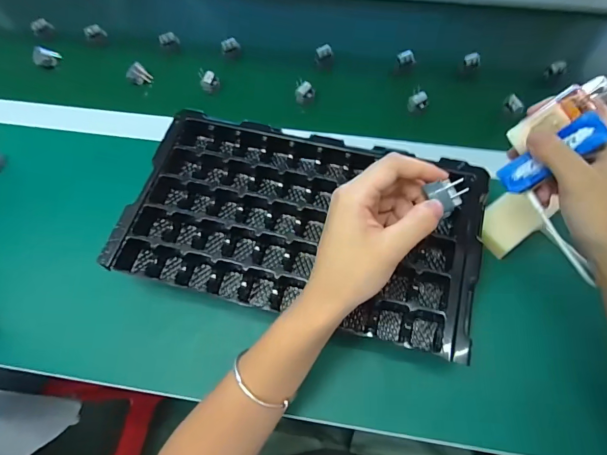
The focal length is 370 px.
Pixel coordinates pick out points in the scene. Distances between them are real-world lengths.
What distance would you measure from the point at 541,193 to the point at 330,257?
18.9 cm

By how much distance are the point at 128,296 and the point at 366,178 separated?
18.29 inches

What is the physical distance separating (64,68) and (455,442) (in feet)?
2.445

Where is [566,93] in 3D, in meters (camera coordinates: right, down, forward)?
(0.197, -0.101, 0.258)

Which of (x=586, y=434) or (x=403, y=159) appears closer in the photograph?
(x=403, y=159)

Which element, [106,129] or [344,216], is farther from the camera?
[106,129]

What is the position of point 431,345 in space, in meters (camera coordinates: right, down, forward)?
(0.122, 0.112, 0.339)

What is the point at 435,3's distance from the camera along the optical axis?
77.1cm

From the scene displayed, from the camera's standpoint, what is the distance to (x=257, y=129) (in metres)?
0.433

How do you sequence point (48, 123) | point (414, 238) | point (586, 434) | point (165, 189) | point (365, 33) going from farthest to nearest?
1. point (365, 33)
2. point (48, 123)
3. point (165, 189)
4. point (586, 434)
5. point (414, 238)

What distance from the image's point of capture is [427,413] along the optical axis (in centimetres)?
37.0

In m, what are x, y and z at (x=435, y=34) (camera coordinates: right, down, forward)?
(0.305, -0.446, 0.825)

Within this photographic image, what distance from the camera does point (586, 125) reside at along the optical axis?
0.246 m

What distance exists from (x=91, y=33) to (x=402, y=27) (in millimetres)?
620

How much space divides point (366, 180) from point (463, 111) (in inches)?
28.28

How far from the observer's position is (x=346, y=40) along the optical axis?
2.942 ft

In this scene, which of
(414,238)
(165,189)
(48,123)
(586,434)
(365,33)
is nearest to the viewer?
(414,238)

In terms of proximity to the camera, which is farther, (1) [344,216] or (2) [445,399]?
(2) [445,399]

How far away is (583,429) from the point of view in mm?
312

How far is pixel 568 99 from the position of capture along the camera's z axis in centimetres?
25.9

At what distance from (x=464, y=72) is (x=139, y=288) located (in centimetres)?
58.2

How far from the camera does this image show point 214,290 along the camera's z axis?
379mm

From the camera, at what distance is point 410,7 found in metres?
0.805
